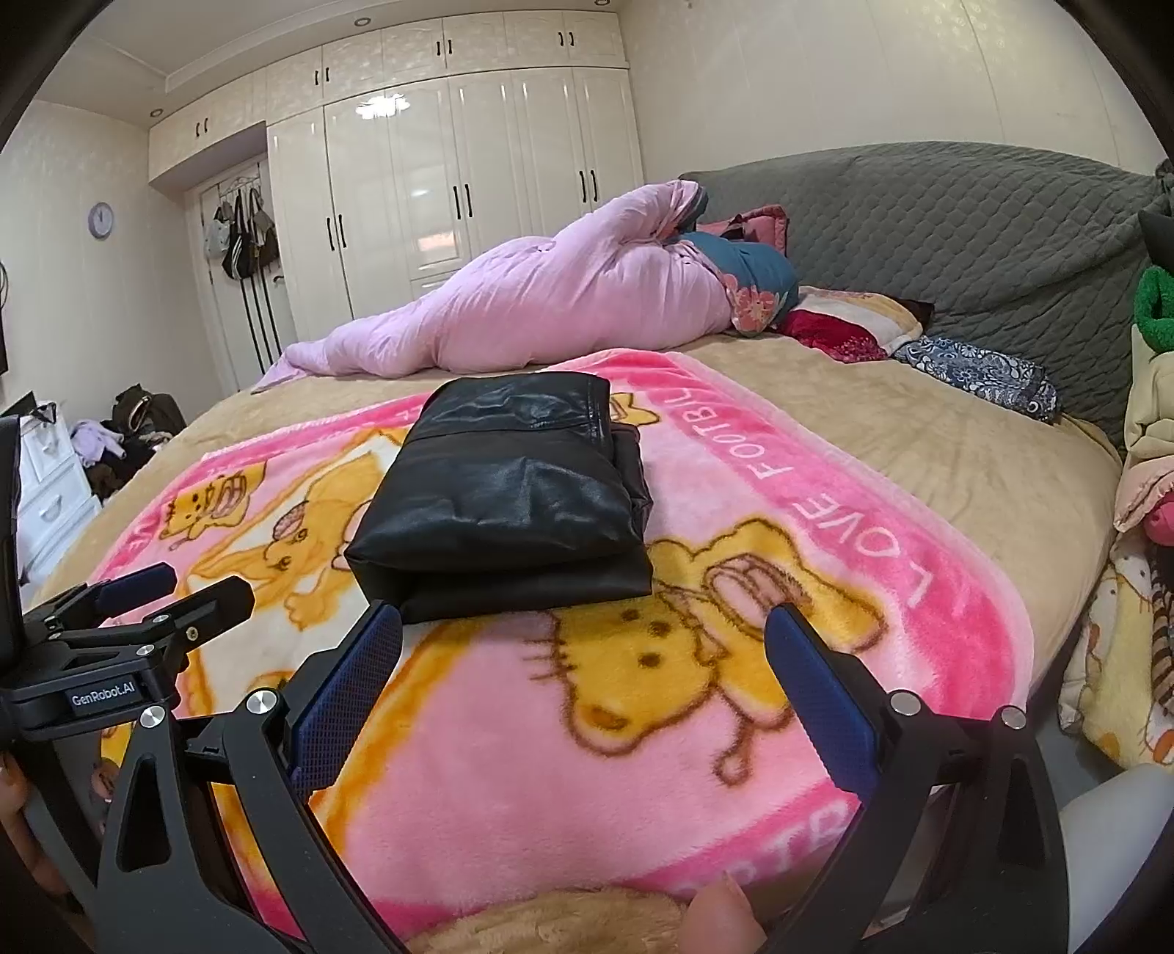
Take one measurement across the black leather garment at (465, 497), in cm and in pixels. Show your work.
True size ≈ 20.4 cm
Opposite edges: (369, 507), (644, 479)
Apparent size = √((644 − 369)² + (507 − 479)²) = 276 px
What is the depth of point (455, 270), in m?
2.47
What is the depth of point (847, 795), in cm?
16.8
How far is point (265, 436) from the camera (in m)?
0.77
